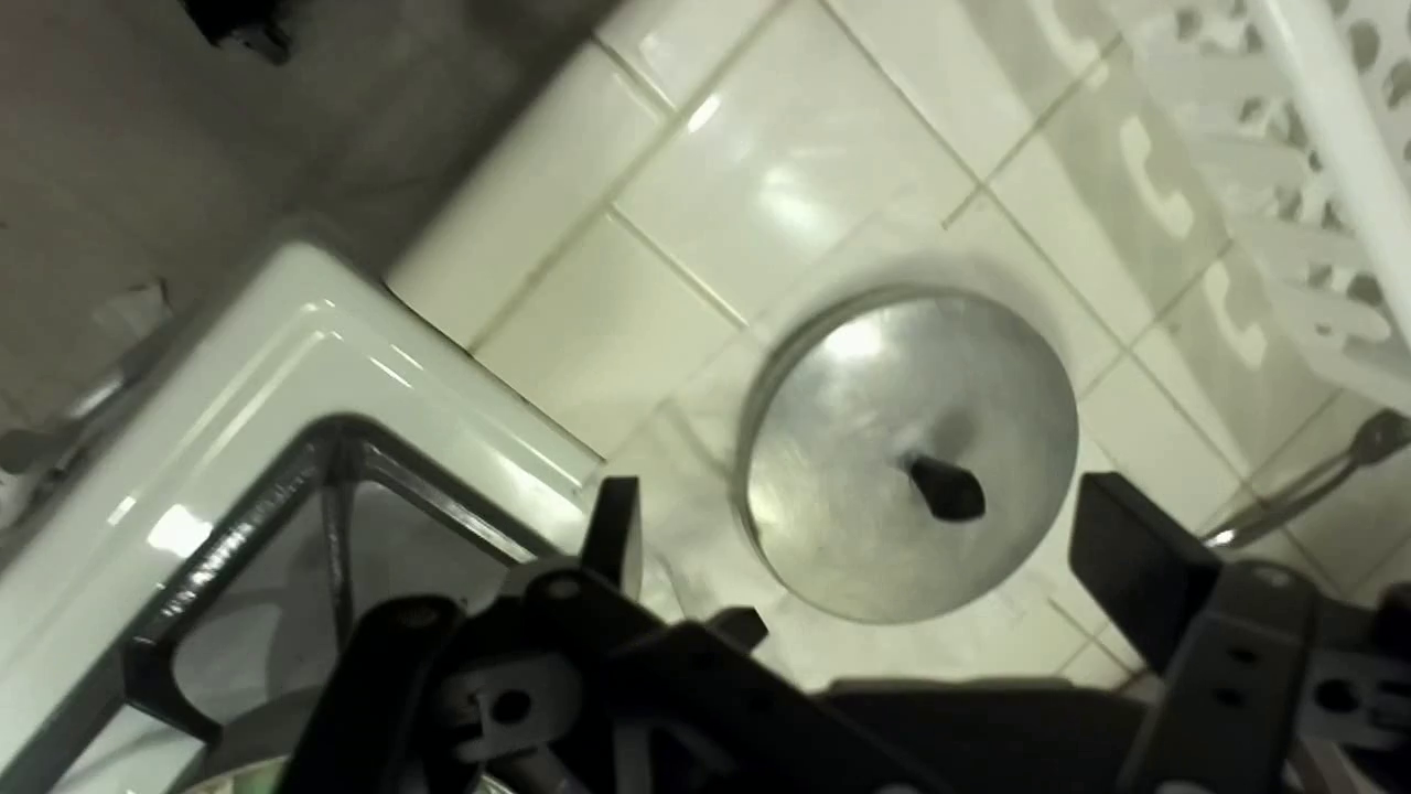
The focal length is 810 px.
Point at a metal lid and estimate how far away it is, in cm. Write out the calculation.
Position in the image: (893, 375)
Edge pixels: (882, 624), (929, 286)
Size in the image = √((929 - 882)² + (624 - 286)²) = 341 px
True size ≈ 15.1 cm
Distance = focal length · true size / size in the image = 810 · 15.1 / 341 = 35.9 cm
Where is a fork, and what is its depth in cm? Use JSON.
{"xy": [1284, 507], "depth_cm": 42.0}
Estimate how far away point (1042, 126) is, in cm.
33.9
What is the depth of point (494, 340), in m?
0.321
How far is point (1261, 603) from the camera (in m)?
0.102
